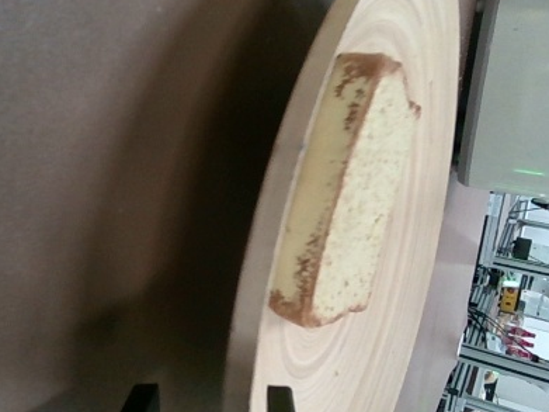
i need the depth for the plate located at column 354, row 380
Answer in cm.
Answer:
The plate located at column 354, row 380 sits about 33.4 centimetres away.
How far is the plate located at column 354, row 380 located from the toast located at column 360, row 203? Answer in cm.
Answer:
Around 16.7 centimetres, point to point.
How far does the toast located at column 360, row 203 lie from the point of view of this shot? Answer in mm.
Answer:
I'd estimate 208 millimetres.
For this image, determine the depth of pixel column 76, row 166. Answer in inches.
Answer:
About 5.4 inches from the camera.
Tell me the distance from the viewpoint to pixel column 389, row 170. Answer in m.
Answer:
Around 0.241 metres.
